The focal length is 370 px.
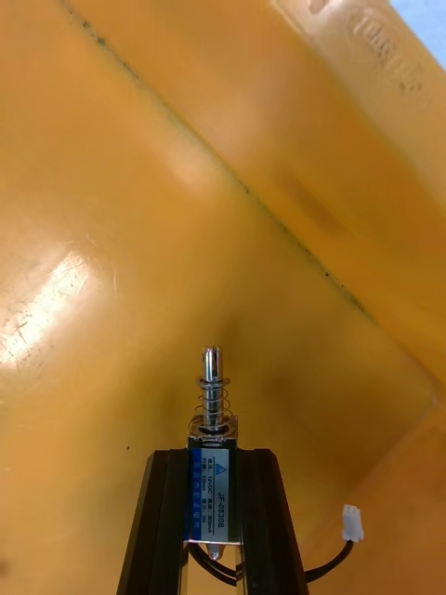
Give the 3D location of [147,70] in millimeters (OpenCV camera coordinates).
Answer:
(-20, -64, 106)

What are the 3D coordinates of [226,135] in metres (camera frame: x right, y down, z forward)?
(0.003, -0.043, 0.103)

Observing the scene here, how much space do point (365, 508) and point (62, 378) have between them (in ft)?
0.387

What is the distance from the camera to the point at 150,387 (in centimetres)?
12.5

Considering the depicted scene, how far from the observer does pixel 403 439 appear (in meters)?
0.138

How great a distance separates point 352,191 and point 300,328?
0.200ft

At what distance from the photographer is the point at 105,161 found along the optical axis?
0.386ft

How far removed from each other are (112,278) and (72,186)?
3.2 centimetres

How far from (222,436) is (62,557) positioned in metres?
0.082

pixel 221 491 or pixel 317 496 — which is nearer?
pixel 221 491

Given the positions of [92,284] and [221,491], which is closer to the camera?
[221,491]

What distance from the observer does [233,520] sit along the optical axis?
0.294ft

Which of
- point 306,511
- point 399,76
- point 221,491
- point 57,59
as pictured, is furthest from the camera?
point 306,511

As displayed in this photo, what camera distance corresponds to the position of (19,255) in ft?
0.384

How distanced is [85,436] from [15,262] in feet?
0.206

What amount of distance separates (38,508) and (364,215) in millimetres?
139

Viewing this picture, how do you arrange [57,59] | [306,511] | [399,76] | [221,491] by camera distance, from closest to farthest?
[399,76], [221,491], [57,59], [306,511]

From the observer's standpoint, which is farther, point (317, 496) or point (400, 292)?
point (317, 496)

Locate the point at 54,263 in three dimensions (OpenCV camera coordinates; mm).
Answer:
(-52, -8, 118)

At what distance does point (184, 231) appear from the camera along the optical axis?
4.81 inches

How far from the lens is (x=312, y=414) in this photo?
13.3 centimetres

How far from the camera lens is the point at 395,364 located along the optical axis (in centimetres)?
13.5

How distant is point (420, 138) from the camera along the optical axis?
0.197 ft
